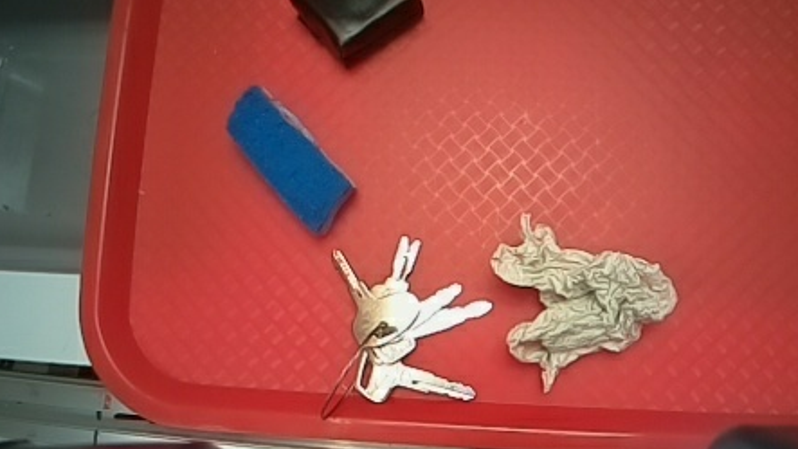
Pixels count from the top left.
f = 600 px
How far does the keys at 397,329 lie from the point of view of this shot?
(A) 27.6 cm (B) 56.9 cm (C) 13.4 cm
A
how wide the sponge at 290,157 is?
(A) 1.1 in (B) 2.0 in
A
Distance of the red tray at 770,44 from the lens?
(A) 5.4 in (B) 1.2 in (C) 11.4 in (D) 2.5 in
C
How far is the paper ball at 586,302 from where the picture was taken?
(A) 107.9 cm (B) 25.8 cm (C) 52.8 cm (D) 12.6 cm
B
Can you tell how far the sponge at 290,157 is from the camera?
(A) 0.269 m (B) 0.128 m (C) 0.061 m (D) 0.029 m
A
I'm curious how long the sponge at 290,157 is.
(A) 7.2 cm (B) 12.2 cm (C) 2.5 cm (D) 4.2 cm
A
